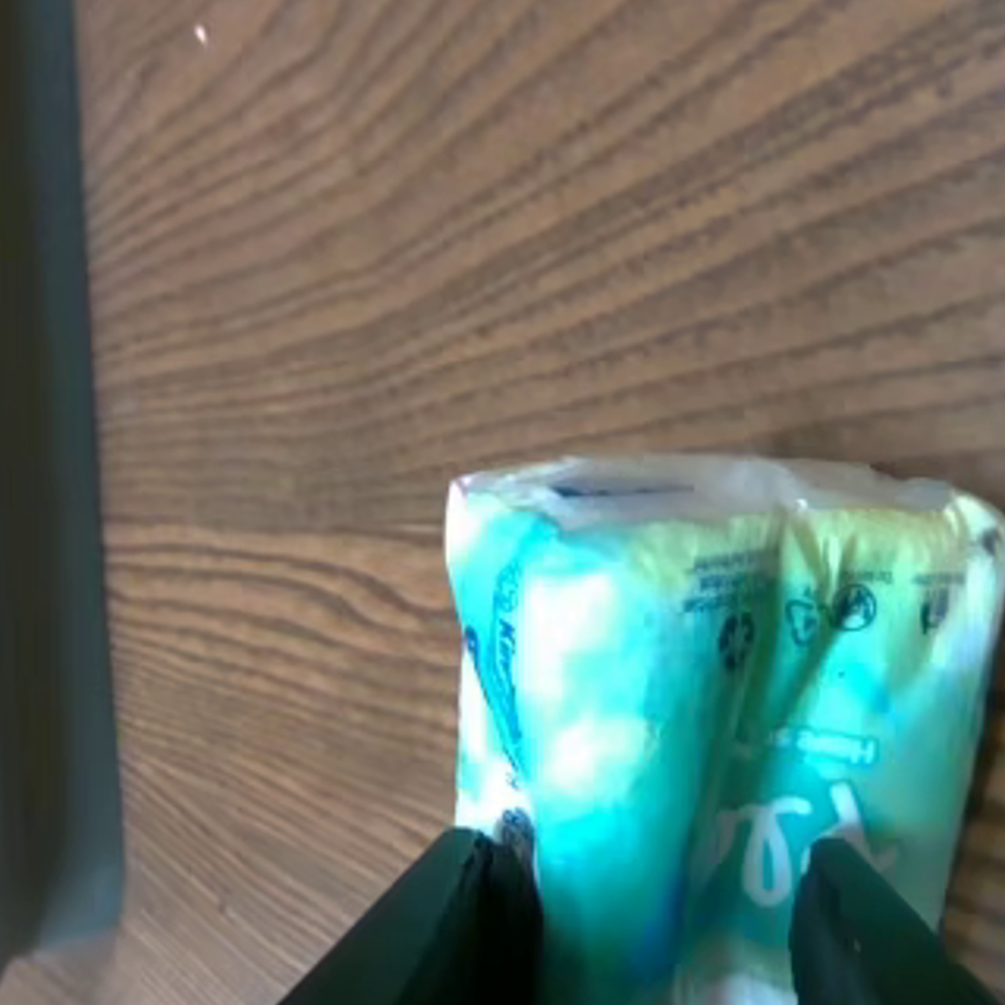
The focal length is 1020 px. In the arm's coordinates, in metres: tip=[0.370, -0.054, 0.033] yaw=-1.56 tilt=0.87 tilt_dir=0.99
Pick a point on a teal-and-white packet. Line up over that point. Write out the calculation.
Teal-and-white packet: at (720, 667)
Going straight down, the gripper lands at: (636, 886)
Offset right in the picture ≈ 0.014 m
Offset up in the picture ≈ 0.023 m
Picture right, in the arm's axes = (cos(yaw), sin(yaw)) = (cos(-1.56), sin(-1.56)) = (0.011, -1.000)
Picture up, in the arm's axes = (-sin(yaw), cos(yaw)) = (1.000, 0.011)
Move = offset right × picture right + offset up × picture up = 0.014 × (0.011, -1.000) + 0.023 × (1.000, 0.011) = (0.023, -0.014) m
Target = tip + move = (0.370, -0.054) + (0.023, -0.014) = (0.393, -0.068) m
Length of the move = √(0.023² + (-0.014)²) = 0.027 m
Lined up to begin with (within 0.02 m)? 0.027 ≥ 0.02, so no
